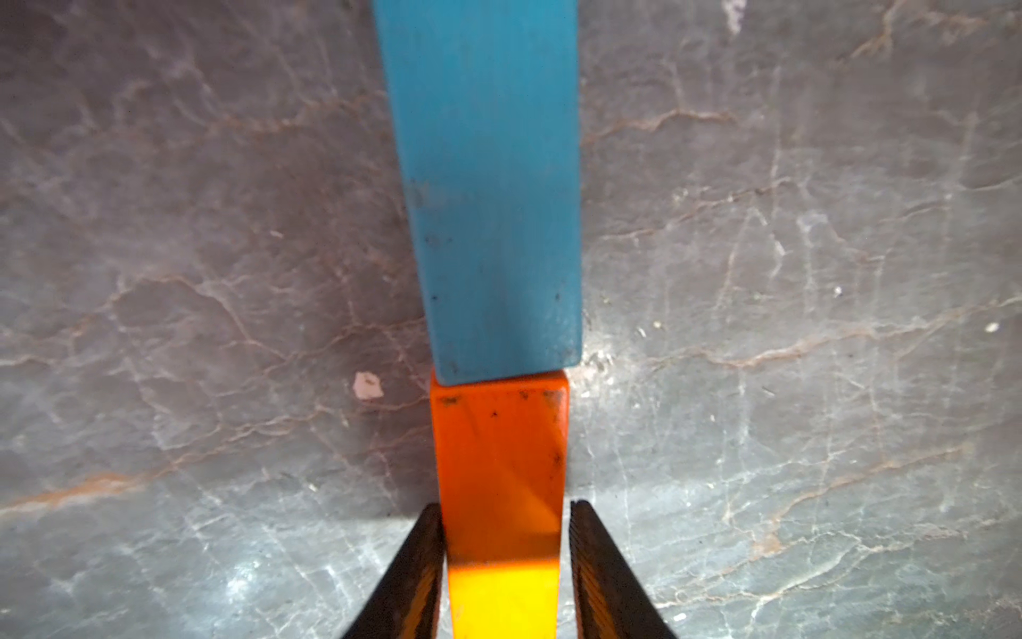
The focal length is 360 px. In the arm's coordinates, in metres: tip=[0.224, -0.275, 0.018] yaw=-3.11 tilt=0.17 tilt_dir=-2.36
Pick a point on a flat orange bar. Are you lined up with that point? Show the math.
Flat orange bar: at (501, 453)
Going straight down, the gripper lands at: (508, 519)
Gap right in the picture ≈ -0.002 m
Gap up in the picture ≈ 0.028 m
Picture right, in the arm's axes = (cos(yaw), sin(yaw)) = (cos(-3.11), sin(-3.11)) = (-1.000, -0.032)
Picture up, in the arm's axes = (-sin(yaw), cos(yaw)) = (0.032, -1.000)
Move = gap right × picture right + gap up × picture up = -0.002 × (-1.000, -0.032) + 0.028 × (0.032, -1.000) = (0.003, -0.028) m
New position = tip + move = (0.224, -0.275) + (0.003, -0.028) = (0.227, -0.303) m
Length of the move = √(0.003² + (-0.028)²) = 0.028 m
Lined up (within 0.02 m)? 0.028 ≥ 0.02, so no
